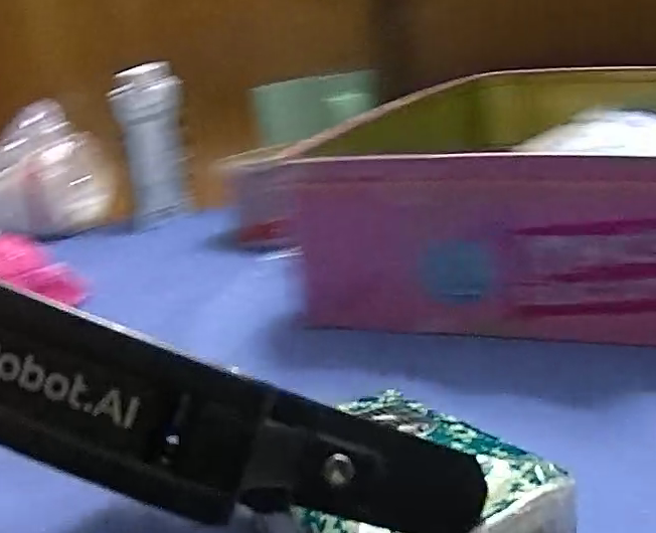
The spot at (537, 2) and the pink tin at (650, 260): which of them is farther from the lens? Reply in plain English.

Between the spot at (537, 2) and the pink tin at (650, 260), the greater distance from the camera belongs to the spot at (537, 2).

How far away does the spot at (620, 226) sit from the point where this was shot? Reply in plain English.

The spot at (620, 226) sits 9.2 in from the camera.

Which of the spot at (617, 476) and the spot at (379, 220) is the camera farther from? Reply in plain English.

Between the spot at (617, 476) and the spot at (379, 220), the greater distance from the camera belongs to the spot at (379, 220).

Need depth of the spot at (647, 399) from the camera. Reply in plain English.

The photo places the spot at (647, 399) at a depth of 8.4 in.

